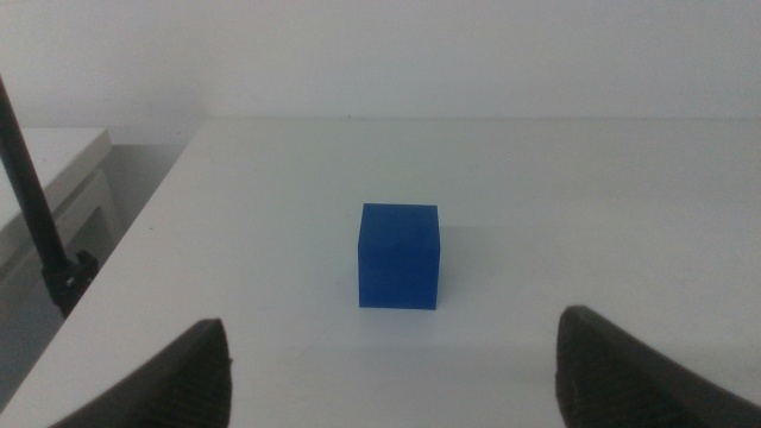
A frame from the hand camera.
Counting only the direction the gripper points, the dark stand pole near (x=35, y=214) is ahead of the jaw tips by 31.2 centimeters.
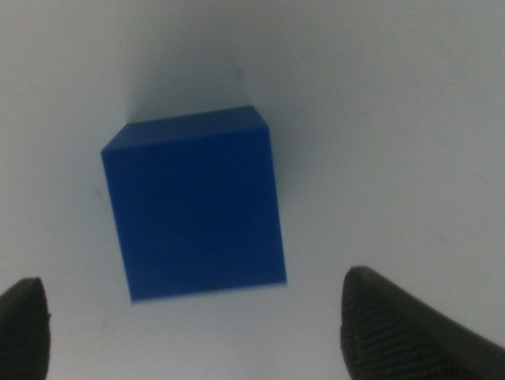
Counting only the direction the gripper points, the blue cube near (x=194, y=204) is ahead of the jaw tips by 3.3 centimeters.
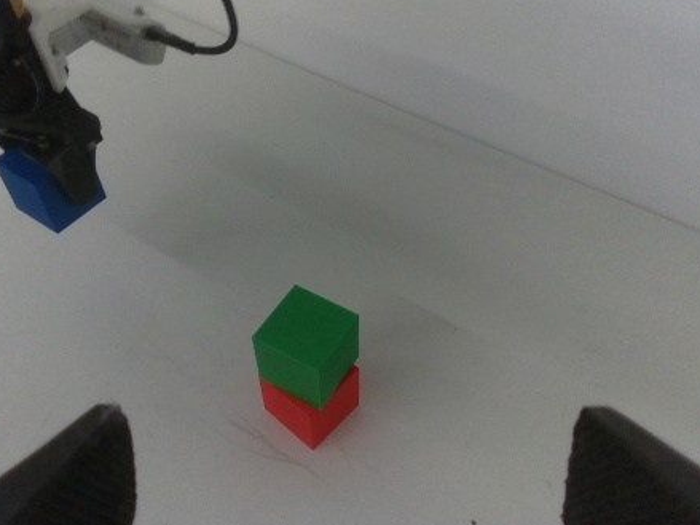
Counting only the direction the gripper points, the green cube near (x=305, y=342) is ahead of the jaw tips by 30.8 centimeters.
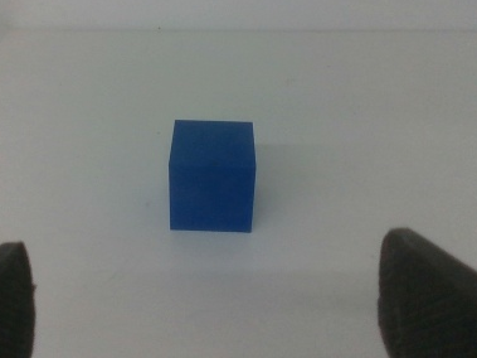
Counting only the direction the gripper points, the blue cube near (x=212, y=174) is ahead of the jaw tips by 19.5 centimeters.
